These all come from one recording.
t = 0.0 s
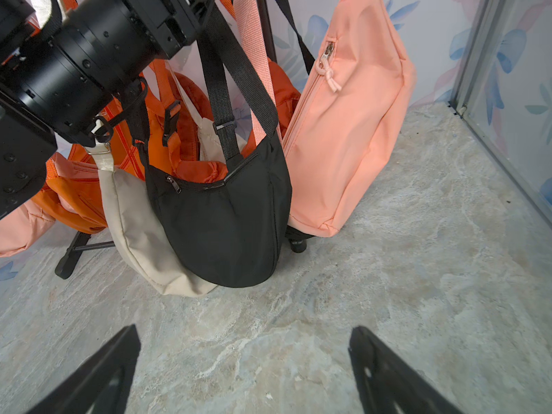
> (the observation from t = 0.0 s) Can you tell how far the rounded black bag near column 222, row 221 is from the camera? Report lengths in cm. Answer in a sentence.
The depth is 32.8 cm.
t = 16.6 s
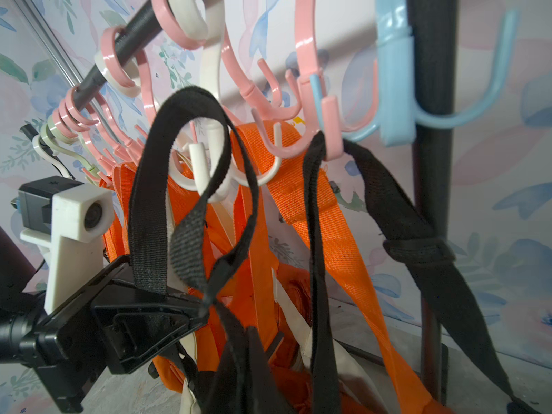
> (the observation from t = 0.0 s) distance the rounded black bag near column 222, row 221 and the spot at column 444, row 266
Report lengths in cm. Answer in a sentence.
The distance is about 32.1 cm.
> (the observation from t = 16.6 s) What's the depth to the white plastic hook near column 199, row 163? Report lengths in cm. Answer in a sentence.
It's about 11.7 cm away.
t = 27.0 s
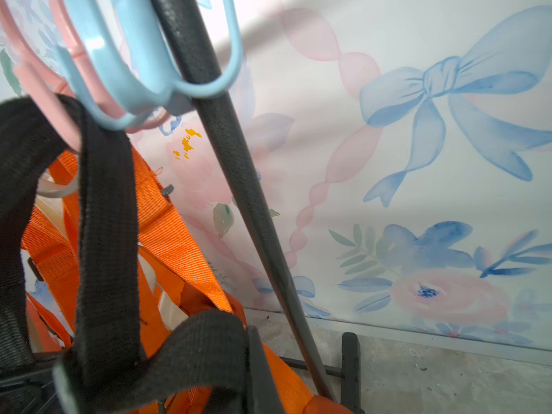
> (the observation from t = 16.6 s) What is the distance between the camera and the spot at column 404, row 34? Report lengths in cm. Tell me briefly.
Approximately 9.5 cm.
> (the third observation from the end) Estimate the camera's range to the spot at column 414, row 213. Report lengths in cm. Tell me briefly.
Estimated at 41.8 cm.
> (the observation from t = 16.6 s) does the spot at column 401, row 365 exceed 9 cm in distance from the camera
Yes.
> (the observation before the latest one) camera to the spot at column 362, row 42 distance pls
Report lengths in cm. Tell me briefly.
Around 28.9 cm.
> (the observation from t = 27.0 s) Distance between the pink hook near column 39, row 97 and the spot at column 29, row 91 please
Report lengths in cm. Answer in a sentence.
I'd say 0.5 cm.
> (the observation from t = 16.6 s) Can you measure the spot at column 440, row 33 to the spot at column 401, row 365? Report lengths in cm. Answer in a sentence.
It's about 22.0 cm.
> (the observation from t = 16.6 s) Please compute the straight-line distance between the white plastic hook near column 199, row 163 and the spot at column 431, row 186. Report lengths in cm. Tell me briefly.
Best guess: 11.9 cm.
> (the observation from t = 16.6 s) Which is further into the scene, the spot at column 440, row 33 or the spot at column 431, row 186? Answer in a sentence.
The spot at column 431, row 186 is farther.
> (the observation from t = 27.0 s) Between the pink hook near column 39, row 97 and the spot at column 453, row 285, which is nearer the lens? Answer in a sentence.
The pink hook near column 39, row 97 is closest.
